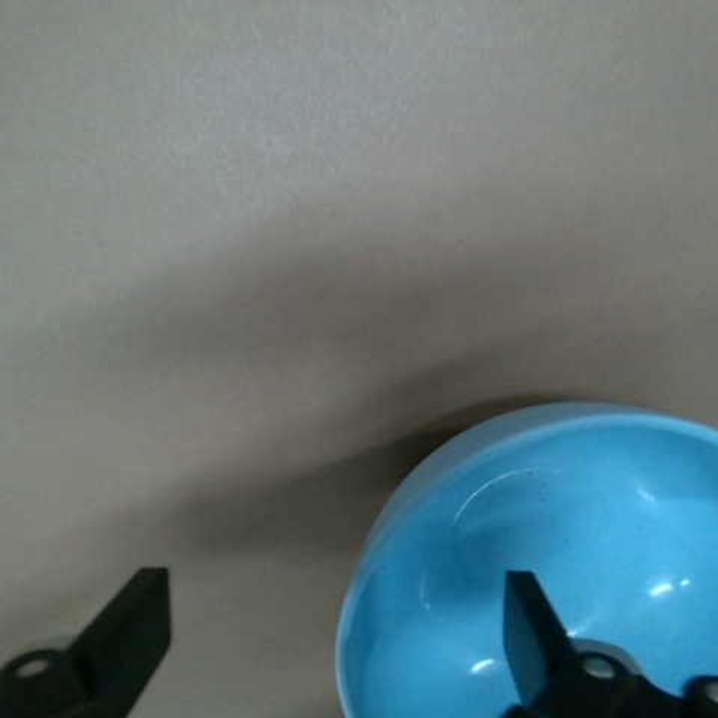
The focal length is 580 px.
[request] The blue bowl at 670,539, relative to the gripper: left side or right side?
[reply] Right.
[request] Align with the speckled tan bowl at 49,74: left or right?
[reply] No speckled tan bowl in view.
